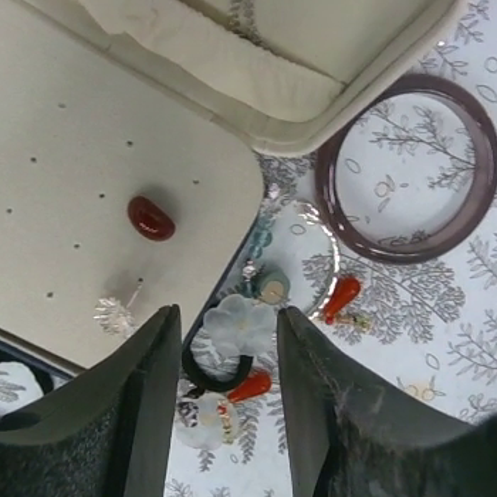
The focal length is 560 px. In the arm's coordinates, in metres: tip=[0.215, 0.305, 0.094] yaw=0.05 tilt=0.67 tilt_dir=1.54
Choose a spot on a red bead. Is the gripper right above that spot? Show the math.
Red bead: at (152, 223)
Spot straight below the gripper: (222, 270)
Gap right in the image ~ -0.024 m
Gap up in the image ~ 0.019 m
Image right, in the arm's axes = (cos(yaw), sin(yaw)) = (cos(0.05), sin(0.05)) = (0.999, 0.050)
Image up, in the arm's axes = (-sin(yaw), cos(yaw)) = (-0.050, 0.999)
Move = gap right * image right + gap up * image up = -0.024 * (0.999, 0.050) + 0.019 * (-0.050, 0.999) = (-0.025, 0.018) m
New position = tip + move = (0.215, 0.305) + (-0.025, 0.018) = (0.190, 0.323) m
Length of the move = sqrt((-0.025)**2 + 0.018**2) = 0.031 m
Lined up (within 0.02 m)? 0.031 >= 0.02, so no
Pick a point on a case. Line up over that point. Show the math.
Case: at (48, 88)
Spot straight below the gripper: (222, 270)
Gap right in the image ~ -0.057 m
Gap up in the image ~ 0.064 m
Image right, in the arm's axes = (cos(yaw), sin(yaw)) = (cos(0.05), sin(0.05)) = (0.999, 0.050)
Image up, in the arm's axes = (-sin(yaw), cos(yaw)) = (-0.050, 0.999)
Move = gap right * image right + gap up * image up = -0.057 * (0.999, 0.050) + 0.064 * (-0.050, 0.999) = (-0.060, 0.061) m
New position = tip + move = (0.215, 0.305) + (-0.060, 0.061) = (0.155, 0.366) m
Length of the move = sqrt((-0.060)**2 + 0.061**2) = 0.086 m
Lined up already (within 0.02 m)? 0.086 >= 0.02, so no
